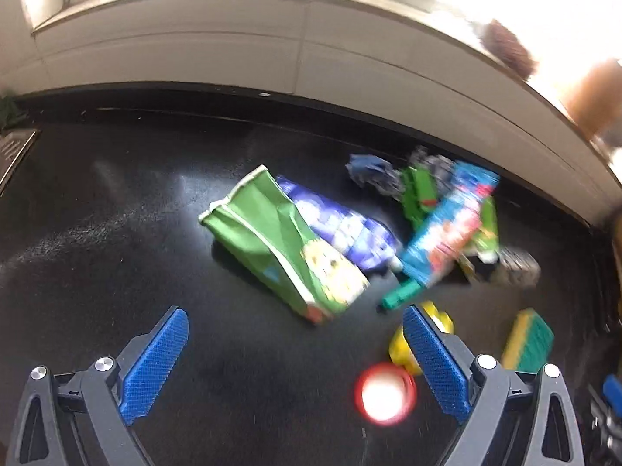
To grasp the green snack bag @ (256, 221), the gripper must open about 0.06 meters.
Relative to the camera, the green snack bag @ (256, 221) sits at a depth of 0.21 meters.
